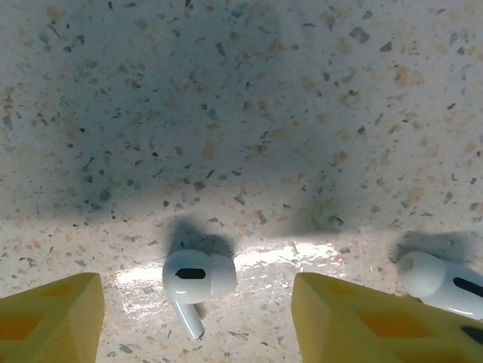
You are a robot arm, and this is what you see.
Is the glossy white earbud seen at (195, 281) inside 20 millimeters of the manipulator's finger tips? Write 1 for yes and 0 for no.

1

